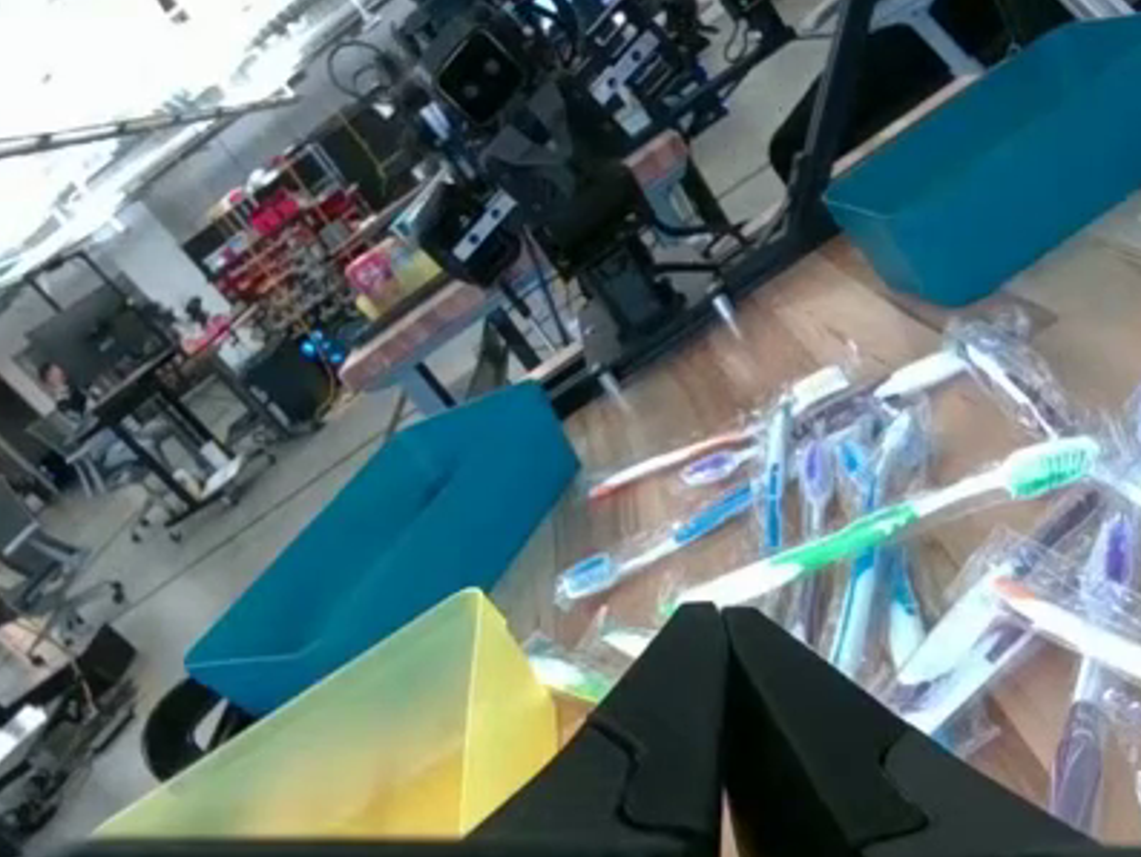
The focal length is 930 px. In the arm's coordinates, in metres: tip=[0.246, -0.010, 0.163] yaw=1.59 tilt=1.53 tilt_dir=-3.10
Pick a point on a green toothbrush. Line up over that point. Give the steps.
Green toothbrush: pixel (1056, 461)
Spot straight below the gripper: below the image
Offset right in the image ≈ 0.081 m
Offset up in the image ≈ 0.223 m
Image right, in the arm's axes = (cos(yaw), sin(yaw)) = (cos(1.59), sin(1.59)) = (-0.019, 1.000)
Image up, in the arm's axes = (-sin(yaw), cos(yaw)) = (-1.000, -0.019)
Move = offset right · image right + offset up · image up = 0.081 · (-0.019, 1.000) + 0.223 · (-1.000, -0.019) = (-0.225, 0.077) m
New position = tip + move = (0.246, -0.010) + (-0.225, 0.077) = (0.021, 0.067) m
Length of the move = √((-0.225)² + 0.077²) = 0.238 m
Lined up before the move (within 0.02 m)? 0.238 ≥ 0.02, so no
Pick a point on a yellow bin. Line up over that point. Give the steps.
Yellow bin: pixel (409, 743)
Spot straight below the gripper: below the image
Offset right in the image ≈ -0.244 m
Offset up in the image ≈ 0.298 m
Image right, in the arm's axes = (cos(yaw), sin(yaw)) = (cos(1.59), sin(1.59)) = (-0.019, 1.000)
Image up, in the arm's axes = (-sin(yaw), cos(yaw)) = (-1.000, -0.019)
Move = offset right · image right + offset up · image up = -0.244 · (-0.019, 1.000) + 0.298 · (-1.000, -0.019) = (-0.293, -0.250) m
New position = tip + move = (0.246, -0.010) + (-0.293, -0.250) = (-0.047, -0.260) m
Length of the move = √((-0.293)² + (-0.250)²) = 0.385 m
Lined up before the move (within 0.02 m)? 0.385 ≥ 0.02, so no
